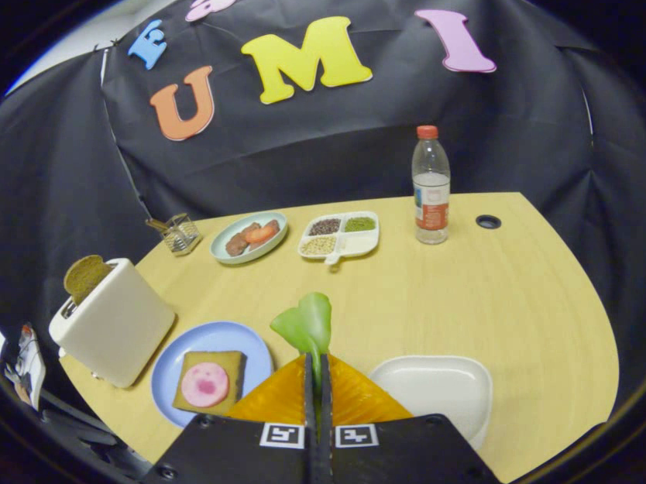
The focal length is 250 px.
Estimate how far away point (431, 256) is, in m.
0.41
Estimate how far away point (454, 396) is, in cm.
19.0
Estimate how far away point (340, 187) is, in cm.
77.4
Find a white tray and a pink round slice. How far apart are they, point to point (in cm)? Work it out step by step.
White tray: at (353, 242), depth ~ 47.4 cm
Pink round slice: at (205, 379), depth ~ 24.0 cm
Offset in the image plane ~ 28.3 cm
Depth offset = 47.4 - 24.0 = 23.4 cm
Straight-line distance = sqrt(offset in the image plane**2 + depth offset**2) = sqrt(28.3**2 + 23.4**2) = 36.7 cm
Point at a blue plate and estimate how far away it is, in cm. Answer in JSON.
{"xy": [215, 336], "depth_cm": 33.3}
